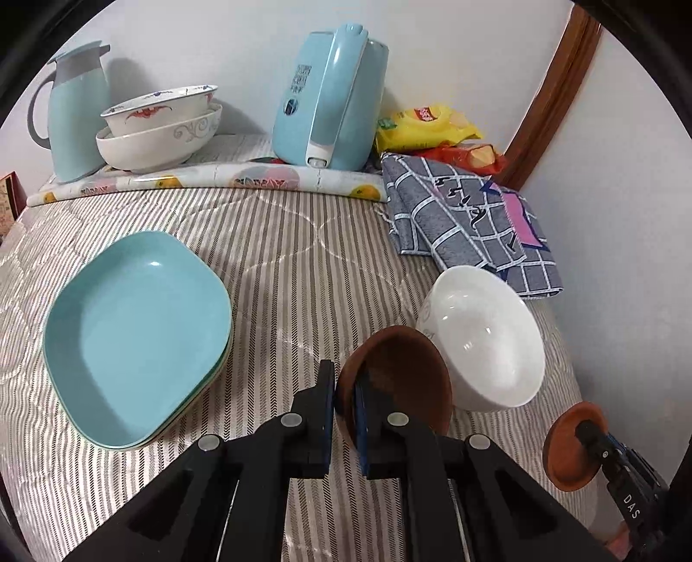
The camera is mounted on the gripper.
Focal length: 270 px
Of the point at <347, 81> and the point at <355, 375>, the one nearer the lens is the point at <355, 375>.
Between the point at <222, 402> and the point at <387, 235>, the one that comes first in depth is the point at <222, 402>.
The distance separating the point at <387, 235> and the point at <457, 383> is roughly 19.6 cm.
In camera coordinates, the point at <299, 87> has a depth of 24.4 cm.
